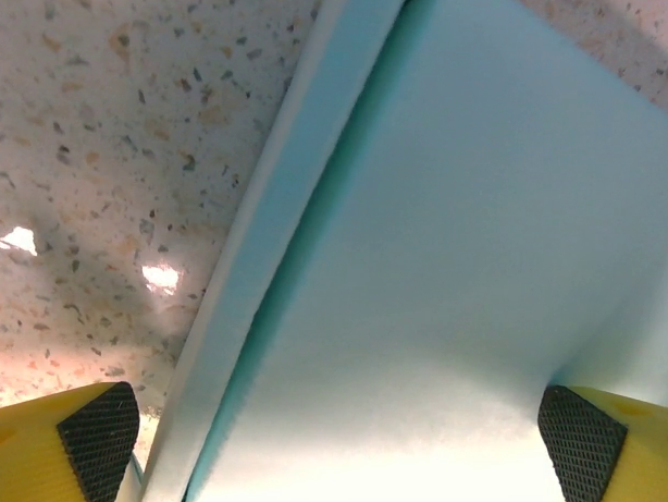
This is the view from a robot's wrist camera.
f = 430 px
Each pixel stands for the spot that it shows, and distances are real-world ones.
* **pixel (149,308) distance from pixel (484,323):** 3.4 in
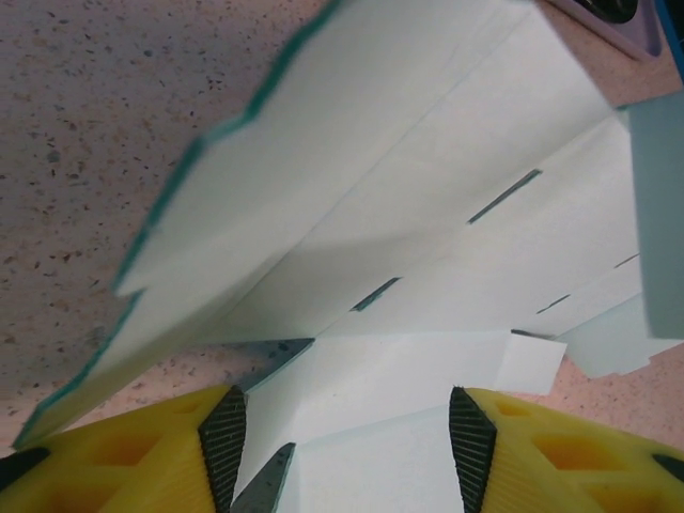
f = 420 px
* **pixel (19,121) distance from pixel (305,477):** 7.0 in
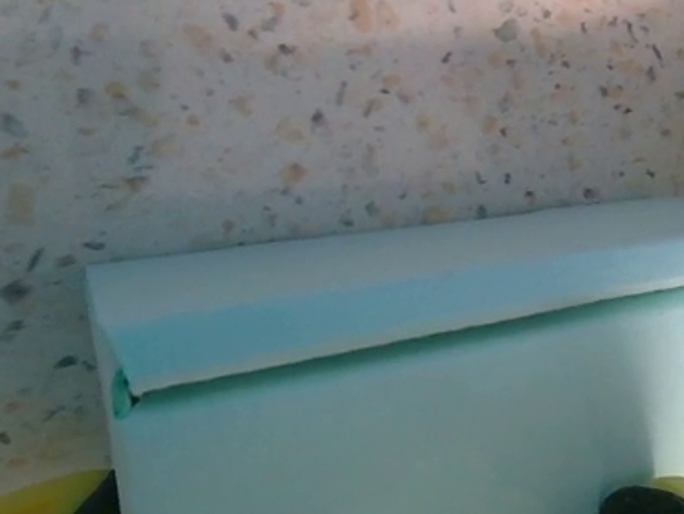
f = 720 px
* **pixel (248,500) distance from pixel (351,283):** 0.9 in
